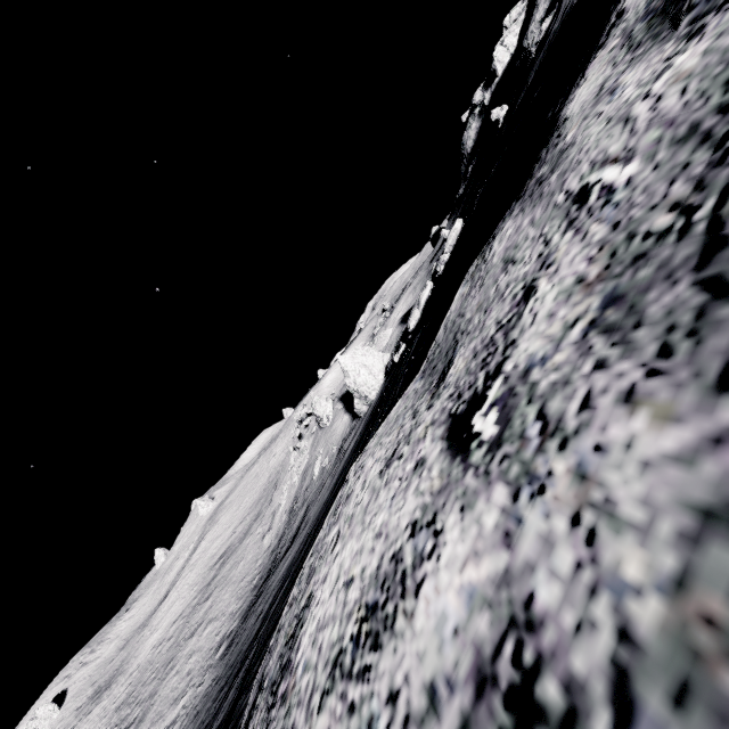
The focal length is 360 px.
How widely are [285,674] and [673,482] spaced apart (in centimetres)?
131

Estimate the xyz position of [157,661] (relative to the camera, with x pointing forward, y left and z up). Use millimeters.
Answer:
(30266, 17166, -24638)

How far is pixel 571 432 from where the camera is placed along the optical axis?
0.60 metres

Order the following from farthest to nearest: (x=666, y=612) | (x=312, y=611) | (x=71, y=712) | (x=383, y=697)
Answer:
(x=71, y=712), (x=312, y=611), (x=383, y=697), (x=666, y=612)

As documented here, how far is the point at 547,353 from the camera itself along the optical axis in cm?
79

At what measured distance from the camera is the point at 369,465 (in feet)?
4.93

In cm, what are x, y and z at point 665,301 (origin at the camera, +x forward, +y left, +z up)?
(57, -47, 10)

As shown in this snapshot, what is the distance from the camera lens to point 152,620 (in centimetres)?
4353

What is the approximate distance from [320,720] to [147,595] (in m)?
76.0

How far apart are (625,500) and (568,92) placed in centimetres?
218

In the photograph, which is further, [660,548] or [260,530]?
[260,530]

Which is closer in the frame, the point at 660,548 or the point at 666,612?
the point at 666,612

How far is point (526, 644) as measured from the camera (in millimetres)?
487

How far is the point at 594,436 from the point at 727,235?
347mm

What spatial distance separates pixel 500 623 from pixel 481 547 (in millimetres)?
128

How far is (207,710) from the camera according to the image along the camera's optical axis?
1437cm

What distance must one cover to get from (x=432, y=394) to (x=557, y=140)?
1.13 m

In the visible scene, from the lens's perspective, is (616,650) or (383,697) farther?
(383,697)

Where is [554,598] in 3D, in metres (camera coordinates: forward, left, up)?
(0.48, -0.25, -0.31)

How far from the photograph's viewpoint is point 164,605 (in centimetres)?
4238

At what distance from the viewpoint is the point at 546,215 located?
3.73ft

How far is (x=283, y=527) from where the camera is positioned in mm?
26062

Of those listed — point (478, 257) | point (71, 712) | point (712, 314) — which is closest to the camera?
point (712, 314)
